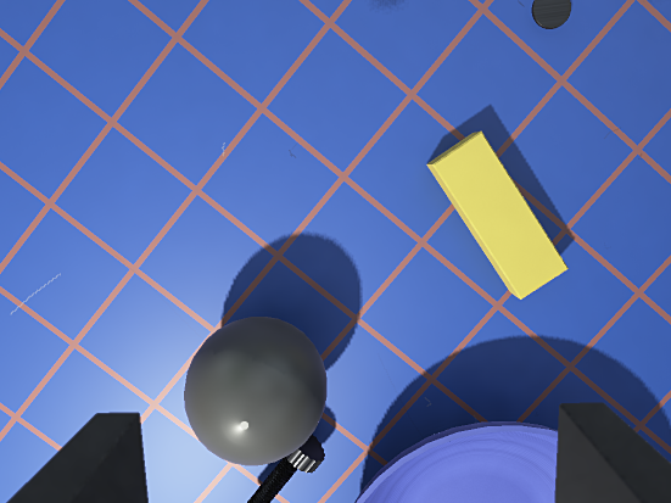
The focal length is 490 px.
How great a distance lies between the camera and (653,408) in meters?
0.28

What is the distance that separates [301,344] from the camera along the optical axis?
0.23 meters

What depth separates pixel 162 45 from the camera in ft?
0.78

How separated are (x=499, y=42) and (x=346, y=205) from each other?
0.369 ft

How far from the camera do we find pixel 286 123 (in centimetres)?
24.6

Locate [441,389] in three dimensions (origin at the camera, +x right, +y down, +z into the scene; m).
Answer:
(0.058, 0.076, 0.273)

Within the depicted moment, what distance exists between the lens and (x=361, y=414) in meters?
0.28

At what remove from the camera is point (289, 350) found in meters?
0.22

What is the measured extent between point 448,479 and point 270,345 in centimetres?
14.0

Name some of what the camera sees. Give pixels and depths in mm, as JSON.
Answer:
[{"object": "bolt", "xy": [284, 471], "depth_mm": 264}, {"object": "block", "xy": [497, 214], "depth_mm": 238}, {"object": "bowl", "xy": [464, 496], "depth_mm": 280}, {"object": "coin", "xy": [551, 9], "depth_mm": 234}, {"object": "ball", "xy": [255, 391], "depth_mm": 204}]

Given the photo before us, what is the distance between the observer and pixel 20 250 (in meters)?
0.26

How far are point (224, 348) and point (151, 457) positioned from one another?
0.367 ft

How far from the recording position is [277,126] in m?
0.25

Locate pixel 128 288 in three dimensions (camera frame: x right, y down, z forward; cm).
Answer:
(-11.0, 1.9, 26.2)
